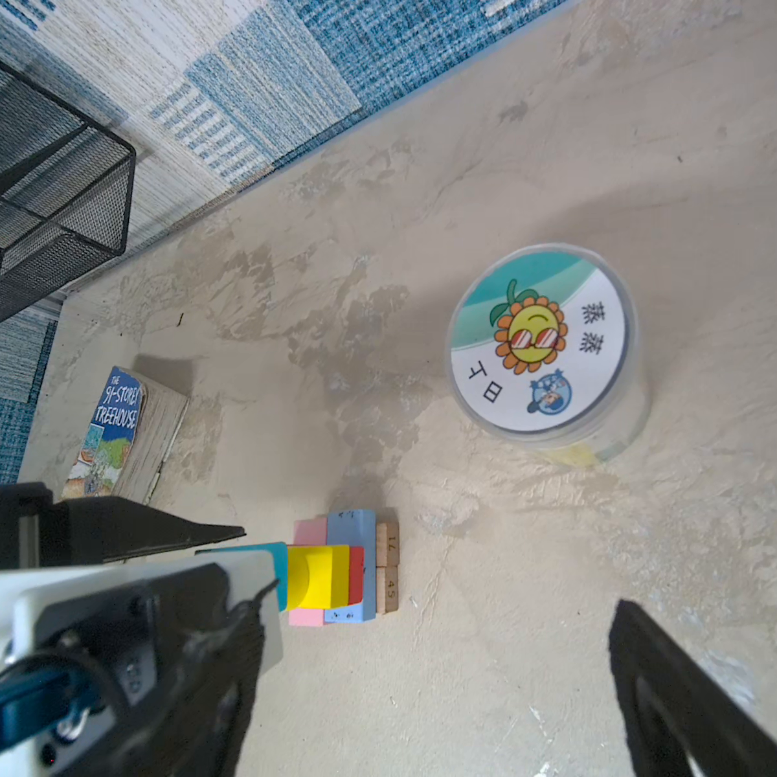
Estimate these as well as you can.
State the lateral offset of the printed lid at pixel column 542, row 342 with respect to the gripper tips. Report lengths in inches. 1.8 inches to the right, roughly.
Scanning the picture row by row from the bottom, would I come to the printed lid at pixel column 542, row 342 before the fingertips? No.
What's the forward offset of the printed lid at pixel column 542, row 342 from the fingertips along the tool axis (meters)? Roughly 0.108 meters ahead of the tips.
